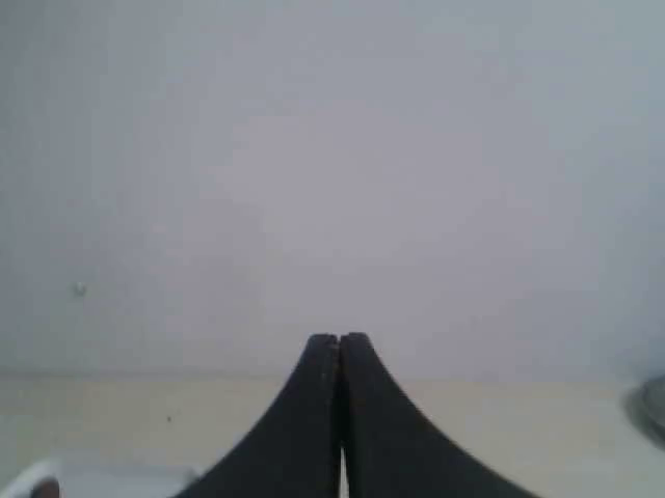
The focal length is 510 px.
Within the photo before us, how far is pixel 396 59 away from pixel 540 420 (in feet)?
1.41

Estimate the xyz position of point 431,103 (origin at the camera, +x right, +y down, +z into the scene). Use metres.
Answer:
(0.117, -0.145, 0.595)

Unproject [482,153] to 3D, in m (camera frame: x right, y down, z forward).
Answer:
(0.179, -0.089, 0.606)

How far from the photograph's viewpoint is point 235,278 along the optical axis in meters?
0.68

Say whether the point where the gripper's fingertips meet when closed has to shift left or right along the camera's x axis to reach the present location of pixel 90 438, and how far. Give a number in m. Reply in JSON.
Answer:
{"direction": "left", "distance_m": 0.254}

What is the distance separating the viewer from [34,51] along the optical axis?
62.8 cm

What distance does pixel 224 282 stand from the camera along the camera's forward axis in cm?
68.8

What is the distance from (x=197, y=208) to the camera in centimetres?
66.4

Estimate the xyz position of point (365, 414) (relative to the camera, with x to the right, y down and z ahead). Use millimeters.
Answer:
(6, 30, 82)

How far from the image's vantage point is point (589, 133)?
58.7cm

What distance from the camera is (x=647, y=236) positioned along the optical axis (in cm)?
61.3

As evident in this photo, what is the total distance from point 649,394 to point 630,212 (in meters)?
0.21

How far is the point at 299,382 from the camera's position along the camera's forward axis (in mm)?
93

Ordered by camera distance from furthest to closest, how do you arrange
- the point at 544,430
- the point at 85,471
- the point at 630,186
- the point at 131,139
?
1. the point at 131,139
2. the point at 630,186
3. the point at 544,430
4. the point at 85,471

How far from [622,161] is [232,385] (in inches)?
21.33

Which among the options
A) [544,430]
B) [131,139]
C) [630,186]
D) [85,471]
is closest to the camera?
[85,471]

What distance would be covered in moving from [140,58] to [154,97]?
0.05 m

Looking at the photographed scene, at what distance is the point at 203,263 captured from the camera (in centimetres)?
68.4

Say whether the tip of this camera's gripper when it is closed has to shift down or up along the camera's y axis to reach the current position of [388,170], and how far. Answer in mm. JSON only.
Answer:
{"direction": "up", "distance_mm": 104}

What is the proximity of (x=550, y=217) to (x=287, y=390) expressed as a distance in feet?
1.95

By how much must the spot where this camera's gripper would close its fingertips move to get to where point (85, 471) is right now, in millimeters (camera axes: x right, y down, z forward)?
(-234, 198, 371)

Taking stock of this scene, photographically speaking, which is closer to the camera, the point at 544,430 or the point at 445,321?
the point at 544,430

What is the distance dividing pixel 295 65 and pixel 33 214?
405mm

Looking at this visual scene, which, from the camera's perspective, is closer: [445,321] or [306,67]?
[306,67]

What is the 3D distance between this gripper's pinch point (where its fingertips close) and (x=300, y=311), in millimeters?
574

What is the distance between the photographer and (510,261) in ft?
2.10
